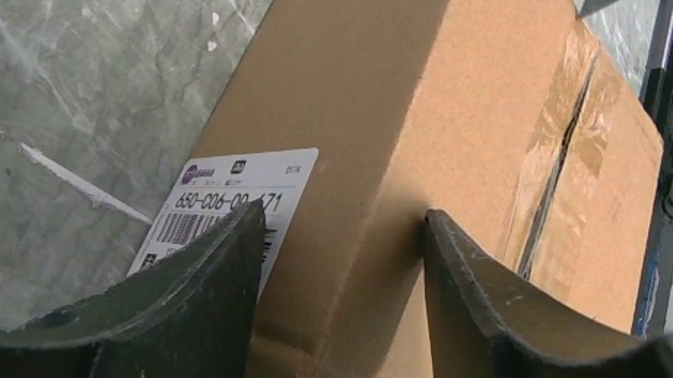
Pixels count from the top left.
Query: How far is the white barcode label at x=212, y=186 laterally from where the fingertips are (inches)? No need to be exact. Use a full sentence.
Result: To be in line with the white barcode label at x=212, y=186, the fingertips should slide 2 in left.
